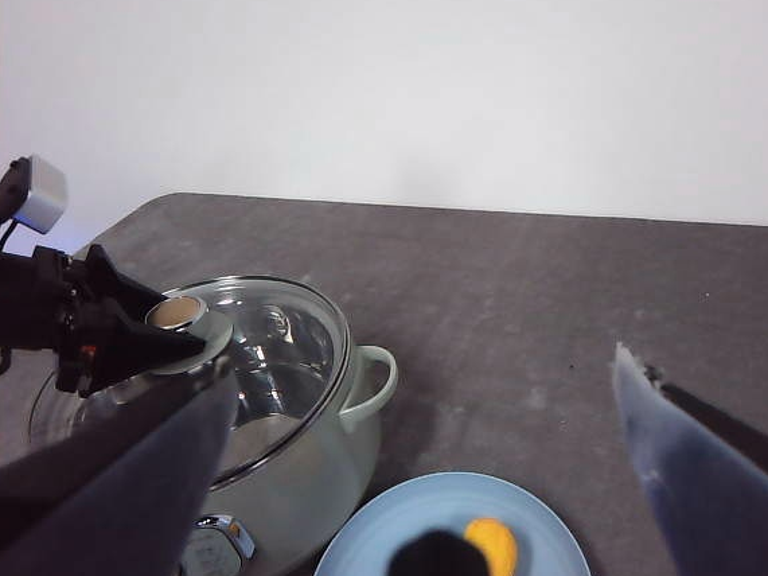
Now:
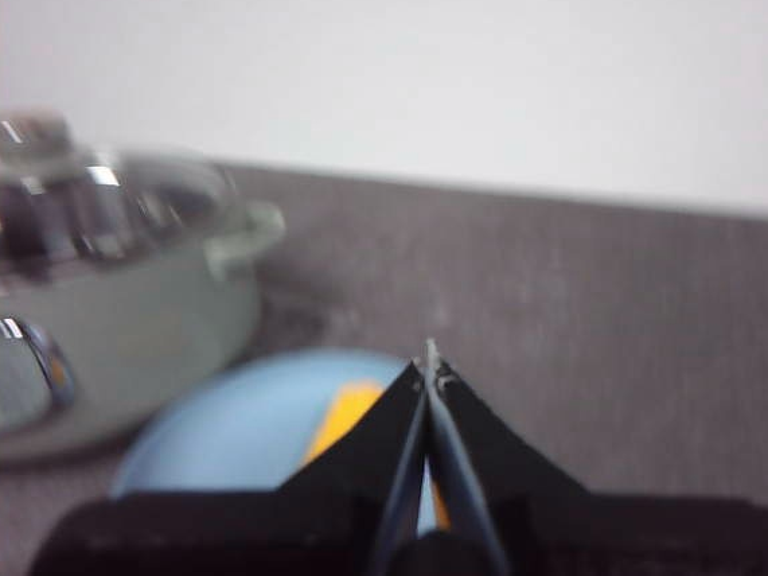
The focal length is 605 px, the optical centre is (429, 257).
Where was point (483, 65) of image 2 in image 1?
[550, 113]
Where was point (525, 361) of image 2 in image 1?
[620, 456]
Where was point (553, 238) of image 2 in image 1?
[633, 292]
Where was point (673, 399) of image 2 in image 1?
hidden
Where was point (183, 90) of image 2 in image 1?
[262, 147]
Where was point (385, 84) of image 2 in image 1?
[453, 133]
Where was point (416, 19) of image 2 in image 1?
[480, 74]
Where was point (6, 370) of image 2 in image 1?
[207, 555]
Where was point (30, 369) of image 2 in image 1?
[225, 551]
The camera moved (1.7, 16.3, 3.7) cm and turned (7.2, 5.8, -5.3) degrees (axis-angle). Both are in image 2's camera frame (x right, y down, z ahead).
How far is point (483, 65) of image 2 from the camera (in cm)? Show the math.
Match in image 1: (550, 113)
Lens distortion: small
With the camera's turn undone = (550, 113) rotated by (-7.2, -5.8, 5.3) degrees = (494, 201)
Disparity in y = 201 − 65 = 136 px
Pixels from centre = 201 − 257 = -56 px
Depth = (focal length × move down − pixels from centre × move ahead) ÷ disparity = (605 × 16.3 − (-56) × 3.7) ÷ 136 = (9861.5 − (-207.2)) ÷ 136 = 10068.7 ÷ 136 = 74.0 cm
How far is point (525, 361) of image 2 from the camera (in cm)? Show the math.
Match in image 1: (620, 456)
Lens distortion: small
With the camera's turn undone = (620, 456) rotated by (-7.2, -5.8, 5.3) degrees = (540, 553)
Disparity in y = 553 − 361 = 192 px
Pixels from centre = 553 − 257 = 296 px
Depth = (focal length × move down − pixels from centre × move ahead) ÷ disparity = (605 × 16.3 − 296 × 3.7) ÷ 192 = (9861.5 − 1095.2) ÷ 192 = 8766.3 ÷ 192 = 45.7 cm
